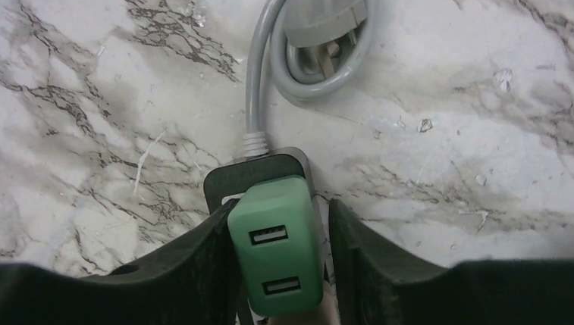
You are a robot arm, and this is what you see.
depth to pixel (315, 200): 17.6 cm
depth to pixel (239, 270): 11.3 cm
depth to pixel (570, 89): 16.0 cm
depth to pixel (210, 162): 18.6 cm
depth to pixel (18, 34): 19.0 cm
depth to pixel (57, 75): 19.0 cm
